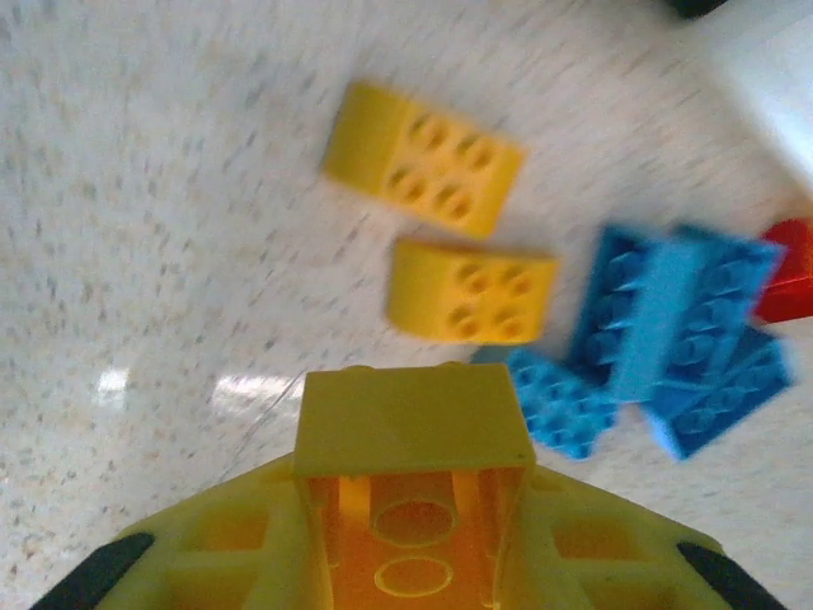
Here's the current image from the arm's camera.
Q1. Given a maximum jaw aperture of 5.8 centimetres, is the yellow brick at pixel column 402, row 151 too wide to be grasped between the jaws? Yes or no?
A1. No.

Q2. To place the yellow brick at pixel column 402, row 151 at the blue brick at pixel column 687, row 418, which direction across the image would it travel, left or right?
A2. Right.

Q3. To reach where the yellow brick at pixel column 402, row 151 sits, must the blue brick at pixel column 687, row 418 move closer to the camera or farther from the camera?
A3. Closer.

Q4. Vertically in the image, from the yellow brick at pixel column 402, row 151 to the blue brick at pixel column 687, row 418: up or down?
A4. Down.

